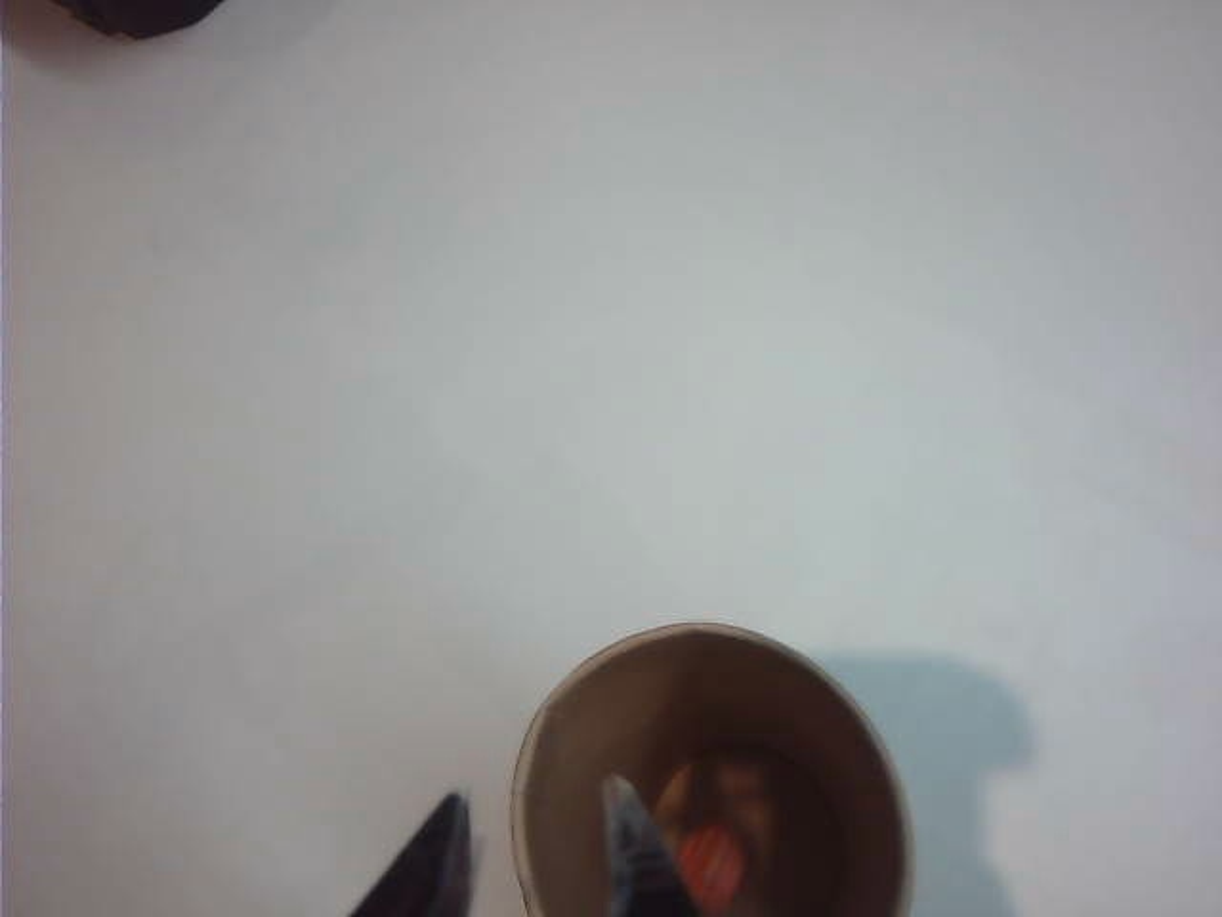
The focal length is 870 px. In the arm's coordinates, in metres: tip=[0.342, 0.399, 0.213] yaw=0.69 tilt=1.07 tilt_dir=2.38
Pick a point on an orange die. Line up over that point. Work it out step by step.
Orange die: pixel (711, 862)
Going straight down, the gripper lands at: (718, 886)
Offset right in the image ≈ -0.001 m
Offset up in the image ≈ 0.006 m
Image right, in the arm's axes = (cos(yaw), sin(yaw)) = (cos(0.69), sin(0.69)) = (0.771, 0.637)
Image up, in the arm's axes = (-sin(yaw), cos(yaw)) = (-0.637, 0.771)
Move = offset right * image right + offset up * image up = -0.001 * (0.771, 0.637) + 0.006 * (-0.637, 0.771) = (-0.005, 0.004) m
New position = tip + move = (0.342, 0.399) + (-0.005, 0.004) = (0.337, 0.403) m
Distance to move = sqrt((-0.005)^2 + 0.004^2) = 0.006 m
Lined up to begin with (within 0.02 m)? 0.006 < 0.02, so yes
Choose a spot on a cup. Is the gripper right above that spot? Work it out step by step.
Cup: pixel (842, 736)
Going straight down, the gripper lands at: (718, 886)
Offset right in the image ≈ 0.035 m
Offset up in the image ≈ 0.025 m
Image right, in the arm's axes = (cos(yaw), sin(yaw)) = (cos(0.69), sin(0.69)) = (0.771, 0.637)
Image up, in the arm's axes = (-sin(yaw), cos(yaw)) = (-0.637, 0.771)
Move = offset right * image right + offset up * image up = 0.035 * (0.771, 0.637) + 0.025 * (-0.637, 0.771) = (0.011, 0.042) m
New position = tip + move = (0.342, 0.399) + (0.011, 0.042) = (0.353, 0.441) m
Distance to move = sqrt(0.011^2 + 0.042^2) = 0.043 m
Lined up (within 0.02 m)? 0.043 >= 0.02, so no
